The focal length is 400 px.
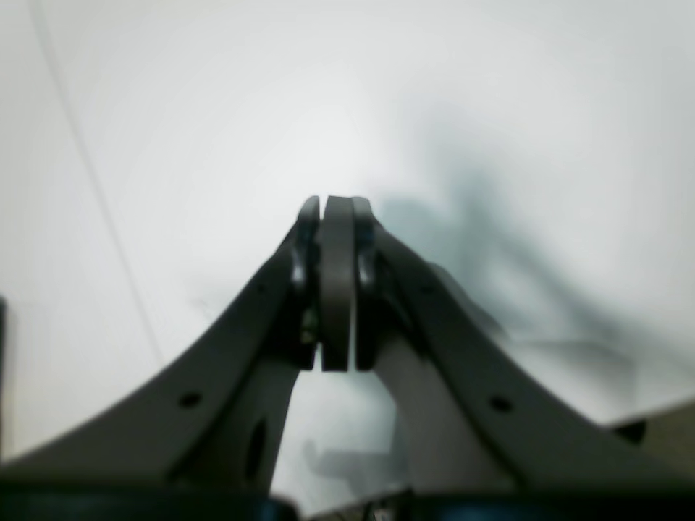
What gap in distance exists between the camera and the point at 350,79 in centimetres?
19.9

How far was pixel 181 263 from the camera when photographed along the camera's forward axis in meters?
0.217

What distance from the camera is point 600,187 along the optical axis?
6.87 inches

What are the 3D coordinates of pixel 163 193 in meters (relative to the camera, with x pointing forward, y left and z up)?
(0.219, 0.102, 0.037)

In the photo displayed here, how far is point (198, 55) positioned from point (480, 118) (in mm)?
154

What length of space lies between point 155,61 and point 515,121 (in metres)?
0.195

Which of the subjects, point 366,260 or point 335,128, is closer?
point 366,260

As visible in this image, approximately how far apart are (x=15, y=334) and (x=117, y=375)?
0.258ft

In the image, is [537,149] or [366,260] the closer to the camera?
[366,260]

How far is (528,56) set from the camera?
18.3 centimetres

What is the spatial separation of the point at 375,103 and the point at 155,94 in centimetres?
12.5

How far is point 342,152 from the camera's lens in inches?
7.88

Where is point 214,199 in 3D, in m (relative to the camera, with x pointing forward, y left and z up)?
(0.213, 0.072, 0.033)

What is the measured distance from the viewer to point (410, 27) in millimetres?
194

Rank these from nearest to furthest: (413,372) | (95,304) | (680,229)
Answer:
(413,372), (680,229), (95,304)

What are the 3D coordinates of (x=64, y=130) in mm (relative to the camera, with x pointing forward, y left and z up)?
(232, 168, 77)

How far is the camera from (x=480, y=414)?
5.6 centimetres

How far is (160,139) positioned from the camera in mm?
220

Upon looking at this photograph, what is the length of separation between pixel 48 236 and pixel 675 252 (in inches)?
12.80

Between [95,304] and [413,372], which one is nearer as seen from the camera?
[413,372]

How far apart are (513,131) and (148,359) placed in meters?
0.228

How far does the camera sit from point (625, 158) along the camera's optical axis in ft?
0.566

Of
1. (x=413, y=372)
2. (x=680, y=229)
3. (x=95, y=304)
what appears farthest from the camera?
(x=95, y=304)
